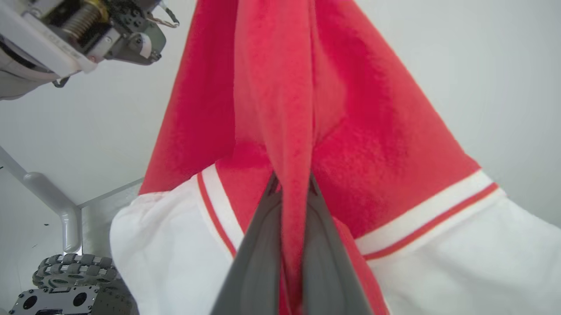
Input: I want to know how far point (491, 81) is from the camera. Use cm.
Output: 49.5 cm
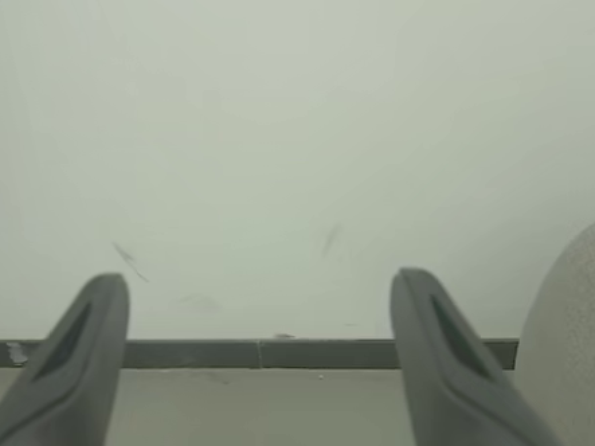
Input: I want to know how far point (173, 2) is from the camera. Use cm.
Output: 73.6 cm
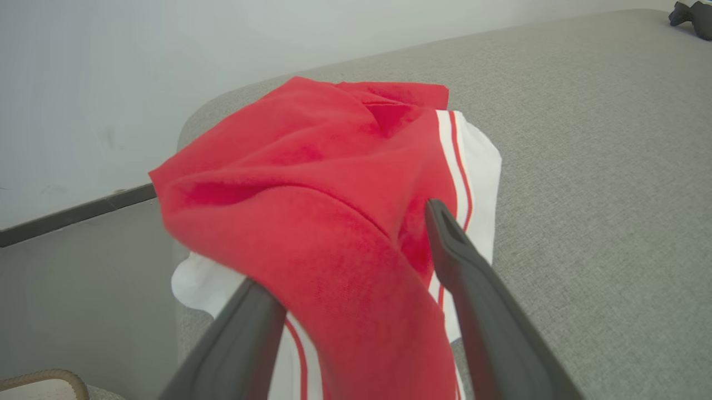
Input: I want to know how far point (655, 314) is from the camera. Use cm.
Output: 16.8 cm
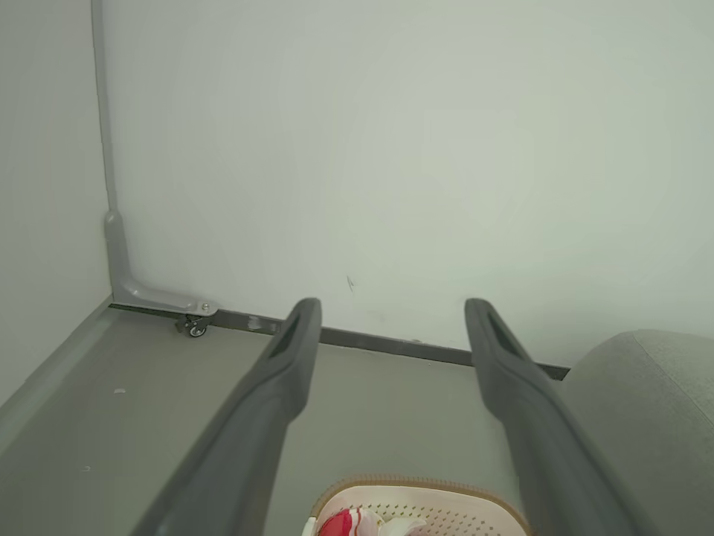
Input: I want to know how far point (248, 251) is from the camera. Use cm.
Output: 82.4 cm
